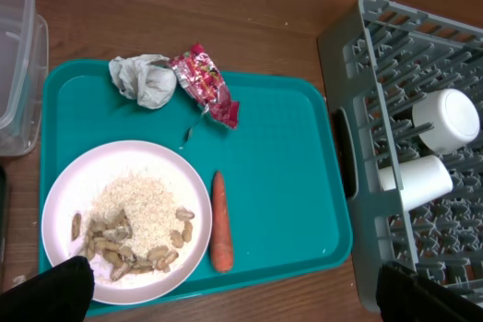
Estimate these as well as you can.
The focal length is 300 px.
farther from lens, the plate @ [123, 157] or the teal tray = teal tray
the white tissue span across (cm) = 7.7
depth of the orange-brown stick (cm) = 37.2
